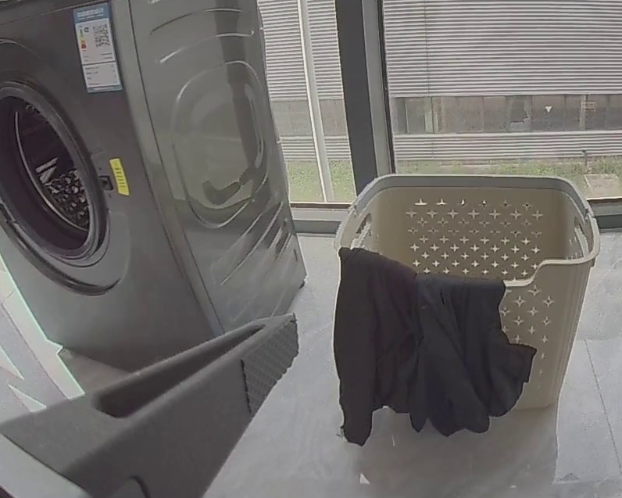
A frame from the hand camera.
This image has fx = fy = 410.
**Question:** I'd like the distance from the camera to the point at <491, 272>.
Options: 78.5 cm | 122.3 cm
**Answer:** 78.5 cm

**Question:** I'd like the distance from the camera to the point at <412, 241>.
Options: 118.3 cm | 81.7 cm
**Answer:** 81.7 cm

**Question:** I'd like the distance from the camera to the point at <493, 411>.
Options: 57.6 cm | 21.7 cm | 35.4 cm
**Answer:** 57.6 cm

**Question:** I'd like the distance from the camera to the point at <373, 474>.
Options: 47.4 cm | 67.5 cm | 33.3 cm | 96.1 cm
**Answer:** 67.5 cm

**Question:** I'd like the distance from the camera to the point at <536, 63>.
Options: 701.3 cm | 170.8 cm | 84.3 cm | 346.1 cm
**Answer:** 84.3 cm

**Question:** I'd like the distance from the camera to the point at <292, 282>.
Options: 69.5 cm | 105.5 cm
**Answer:** 105.5 cm

